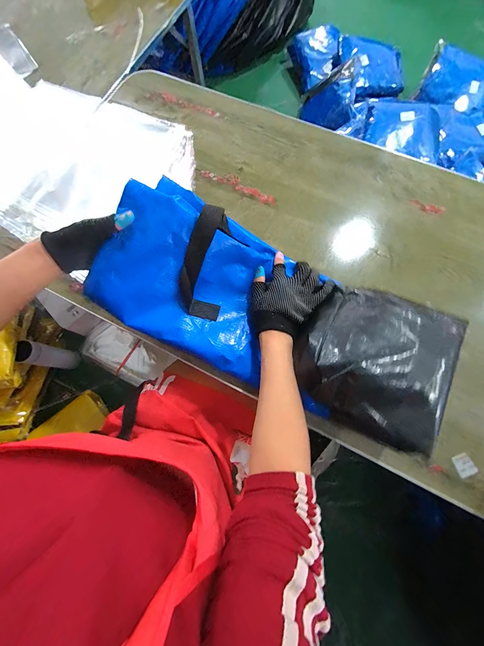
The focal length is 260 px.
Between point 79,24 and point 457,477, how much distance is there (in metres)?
1.406

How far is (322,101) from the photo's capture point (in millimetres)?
1012

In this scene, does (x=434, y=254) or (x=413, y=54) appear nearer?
(x=434, y=254)

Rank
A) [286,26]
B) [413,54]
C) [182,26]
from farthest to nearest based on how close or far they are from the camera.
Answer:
[413,54] → [286,26] → [182,26]

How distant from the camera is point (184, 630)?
15.2cm

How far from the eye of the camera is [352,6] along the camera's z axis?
5.122 ft

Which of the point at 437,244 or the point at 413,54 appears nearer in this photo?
the point at 437,244

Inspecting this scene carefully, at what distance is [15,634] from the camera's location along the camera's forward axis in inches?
4.79

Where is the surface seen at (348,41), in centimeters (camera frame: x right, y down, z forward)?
(46.5, -123.3, 112.0)

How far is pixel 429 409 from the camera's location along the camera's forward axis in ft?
0.994

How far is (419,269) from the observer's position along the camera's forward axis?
47.2 cm

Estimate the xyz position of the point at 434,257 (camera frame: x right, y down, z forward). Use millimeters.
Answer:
(361, -123, 478)

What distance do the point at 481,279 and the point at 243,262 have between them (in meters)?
0.434

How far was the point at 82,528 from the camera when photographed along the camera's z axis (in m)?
0.171

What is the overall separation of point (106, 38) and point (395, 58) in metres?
1.153

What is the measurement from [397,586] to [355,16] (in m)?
2.719

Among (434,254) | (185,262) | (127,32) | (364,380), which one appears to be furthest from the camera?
(127,32)

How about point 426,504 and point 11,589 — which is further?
point 426,504

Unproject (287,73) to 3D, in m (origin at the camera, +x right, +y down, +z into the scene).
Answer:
(0.228, -1.243, 1.275)

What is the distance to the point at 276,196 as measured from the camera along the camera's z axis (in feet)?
1.753

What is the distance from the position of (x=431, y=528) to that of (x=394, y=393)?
0.531m

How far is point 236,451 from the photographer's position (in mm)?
458

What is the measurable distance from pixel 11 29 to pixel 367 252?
1086mm
